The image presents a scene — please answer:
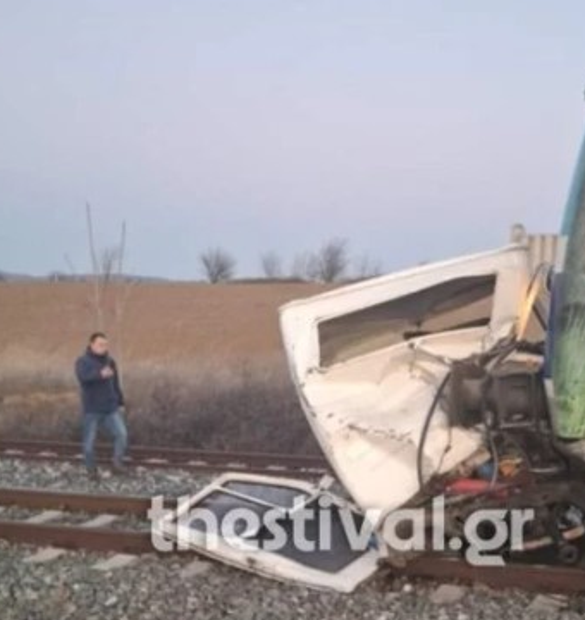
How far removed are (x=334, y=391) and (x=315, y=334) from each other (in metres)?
0.38

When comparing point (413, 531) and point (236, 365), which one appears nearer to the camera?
point (413, 531)

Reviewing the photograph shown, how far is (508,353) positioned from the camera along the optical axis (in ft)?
18.3

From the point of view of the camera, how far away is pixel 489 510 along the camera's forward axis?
5.71 meters

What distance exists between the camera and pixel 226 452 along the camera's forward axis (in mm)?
10604

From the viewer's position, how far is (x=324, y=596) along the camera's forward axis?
567 centimetres

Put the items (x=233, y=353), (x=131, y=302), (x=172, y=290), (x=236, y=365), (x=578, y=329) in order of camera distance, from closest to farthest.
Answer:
1. (x=578, y=329)
2. (x=236, y=365)
3. (x=233, y=353)
4. (x=131, y=302)
5. (x=172, y=290)

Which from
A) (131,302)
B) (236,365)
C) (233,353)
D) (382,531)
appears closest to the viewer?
(382,531)

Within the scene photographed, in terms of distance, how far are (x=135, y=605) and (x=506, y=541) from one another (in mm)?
2429

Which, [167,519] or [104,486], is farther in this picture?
[104,486]

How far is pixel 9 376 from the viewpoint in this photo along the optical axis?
19681 mm

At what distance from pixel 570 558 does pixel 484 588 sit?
0.62 metres

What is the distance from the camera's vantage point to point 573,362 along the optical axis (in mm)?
4313

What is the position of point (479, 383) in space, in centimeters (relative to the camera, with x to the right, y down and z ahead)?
(117, 46, 561)

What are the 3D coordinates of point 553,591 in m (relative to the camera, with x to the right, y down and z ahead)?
(1.64, 1.78, 5.51)

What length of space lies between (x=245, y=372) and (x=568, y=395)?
1401cm

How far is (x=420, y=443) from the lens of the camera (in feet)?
17.7

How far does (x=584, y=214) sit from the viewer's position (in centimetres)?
431

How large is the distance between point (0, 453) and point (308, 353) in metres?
6.22

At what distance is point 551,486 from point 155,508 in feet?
11.7

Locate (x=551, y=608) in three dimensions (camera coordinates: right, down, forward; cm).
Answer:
(155, 179, 522)

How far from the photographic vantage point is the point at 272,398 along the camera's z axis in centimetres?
1447
